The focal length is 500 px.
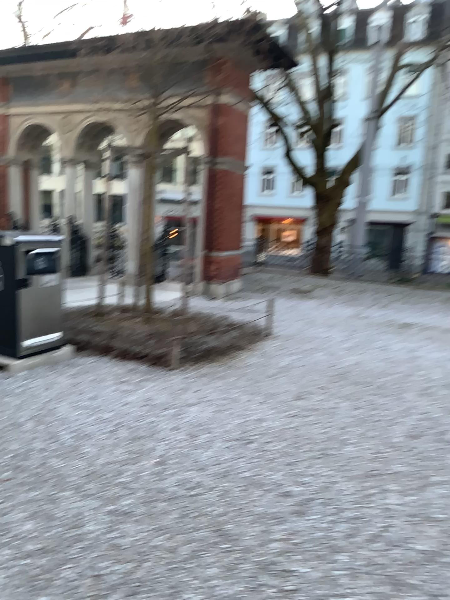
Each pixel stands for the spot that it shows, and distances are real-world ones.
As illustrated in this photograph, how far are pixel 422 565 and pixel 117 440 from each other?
6.78 ft

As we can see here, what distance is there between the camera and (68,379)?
4.78 metres

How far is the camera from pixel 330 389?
4.87m

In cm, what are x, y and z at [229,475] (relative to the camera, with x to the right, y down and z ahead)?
(3, 114, 310)

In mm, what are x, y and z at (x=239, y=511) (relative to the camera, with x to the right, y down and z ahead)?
(82, 1189, 2715)

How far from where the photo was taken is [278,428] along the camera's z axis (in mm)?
3879

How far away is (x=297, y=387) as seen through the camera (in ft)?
16.1

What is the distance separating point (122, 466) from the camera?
124 inches

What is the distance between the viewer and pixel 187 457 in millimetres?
3324

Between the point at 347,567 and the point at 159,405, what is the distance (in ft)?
7.52

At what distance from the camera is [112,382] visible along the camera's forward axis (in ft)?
15.8

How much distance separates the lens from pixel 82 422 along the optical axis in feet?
12.5

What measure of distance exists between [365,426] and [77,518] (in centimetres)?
237

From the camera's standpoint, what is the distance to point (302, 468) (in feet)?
10.6

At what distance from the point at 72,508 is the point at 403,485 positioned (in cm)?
198

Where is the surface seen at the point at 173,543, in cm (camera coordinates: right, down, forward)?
(-25, 122, 242)
